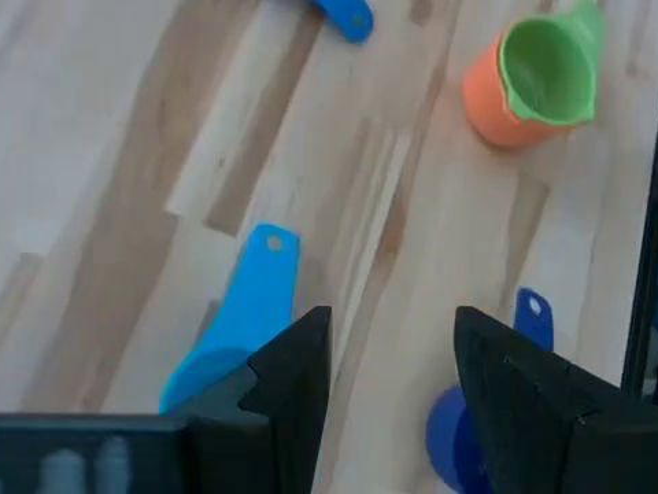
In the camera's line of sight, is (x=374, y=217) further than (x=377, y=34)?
No

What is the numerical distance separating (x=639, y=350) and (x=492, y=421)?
0.350 metres

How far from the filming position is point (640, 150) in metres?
0.381

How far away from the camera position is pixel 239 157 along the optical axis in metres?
0.286

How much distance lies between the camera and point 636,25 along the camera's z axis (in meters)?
0.406

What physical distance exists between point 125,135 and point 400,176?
6.98 inches

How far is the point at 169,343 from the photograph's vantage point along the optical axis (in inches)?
10.17

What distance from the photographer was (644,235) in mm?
367

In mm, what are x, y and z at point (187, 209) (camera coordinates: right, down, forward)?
(-85, -23, 273)

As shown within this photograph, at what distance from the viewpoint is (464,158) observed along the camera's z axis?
1.081 feet

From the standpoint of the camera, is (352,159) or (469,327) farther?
(352,159)

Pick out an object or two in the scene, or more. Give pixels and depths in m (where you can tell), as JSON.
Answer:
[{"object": "purple cup", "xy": [466, 426]}, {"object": "teal cup", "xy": [240, 323], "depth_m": 0.238}]

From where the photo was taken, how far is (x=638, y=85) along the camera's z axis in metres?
0.393

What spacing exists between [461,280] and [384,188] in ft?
0.281

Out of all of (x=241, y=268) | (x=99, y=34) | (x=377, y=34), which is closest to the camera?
(x=241, y=268)

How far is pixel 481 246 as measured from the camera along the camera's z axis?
32.2 centimetres

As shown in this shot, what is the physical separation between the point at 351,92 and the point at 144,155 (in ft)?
0.470

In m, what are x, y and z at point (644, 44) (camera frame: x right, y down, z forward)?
(0.304, -0.195, 0.405)
